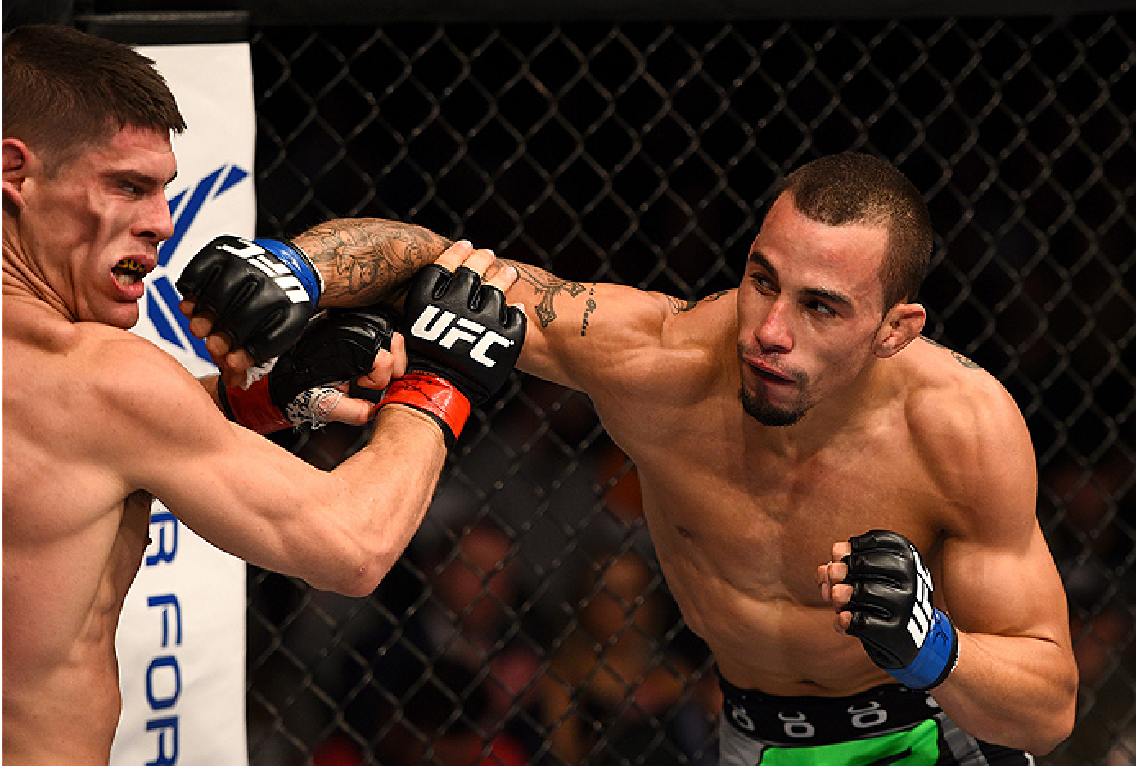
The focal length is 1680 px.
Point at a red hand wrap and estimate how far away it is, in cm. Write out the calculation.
Pixel: (431, 401)
Endpoints: (393, 382), (465, 419)
Apparent size = √((465 - 393)² + (419 - 382)²) = 81 px
Physical size ≈ 7.6 cm
Distance = focal length · physical size / apparent size = 1680 · 7.6 / 81 = 157.6 cm
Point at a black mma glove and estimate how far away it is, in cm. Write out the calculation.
Pixel: (455, 346)
Endpoints: (447, 446), (470, 270)
Apparent size = √((470 - 447)² + (446 - 270)²) = 177 px
Physical size ≈ 16.8 cm
Distance = focal length · physical size / apparent size = 1680 · 16.8 / 177 = 159.5 cm
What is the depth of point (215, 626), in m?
1.916
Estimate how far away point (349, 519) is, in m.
1.417
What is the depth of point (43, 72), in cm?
136.2
